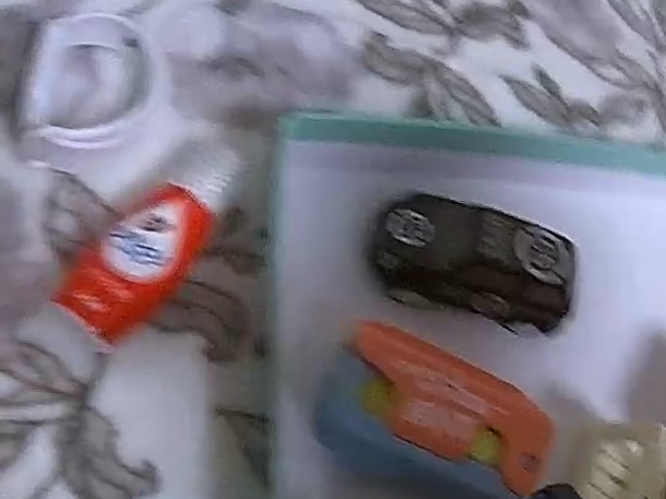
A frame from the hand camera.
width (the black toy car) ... 3.2 cm
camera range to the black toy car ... 19.2 cm
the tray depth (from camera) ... 22.1 cm
